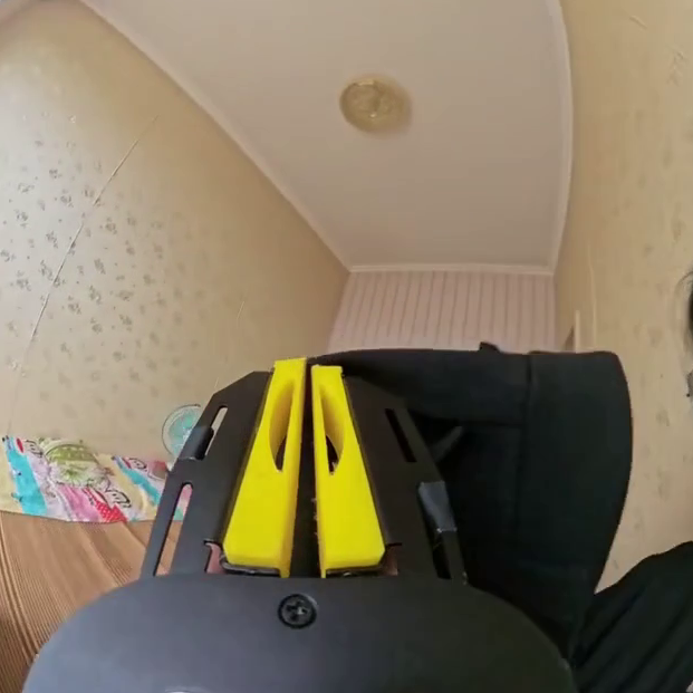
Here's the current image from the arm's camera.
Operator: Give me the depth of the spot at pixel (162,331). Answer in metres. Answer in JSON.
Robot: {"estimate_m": 1.89}
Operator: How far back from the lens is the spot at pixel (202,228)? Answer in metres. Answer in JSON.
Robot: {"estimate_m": 2.02}
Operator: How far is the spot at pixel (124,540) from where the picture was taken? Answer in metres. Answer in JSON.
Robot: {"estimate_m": 0.88}
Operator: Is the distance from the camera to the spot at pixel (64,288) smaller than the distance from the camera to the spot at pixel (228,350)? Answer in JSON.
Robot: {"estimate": true}
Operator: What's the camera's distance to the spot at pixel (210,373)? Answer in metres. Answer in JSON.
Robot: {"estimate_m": 2.25}
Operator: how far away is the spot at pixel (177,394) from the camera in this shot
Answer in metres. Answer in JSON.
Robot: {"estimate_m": 2.04}
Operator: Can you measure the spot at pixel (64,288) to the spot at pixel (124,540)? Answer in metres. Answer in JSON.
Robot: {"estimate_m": 1.38}
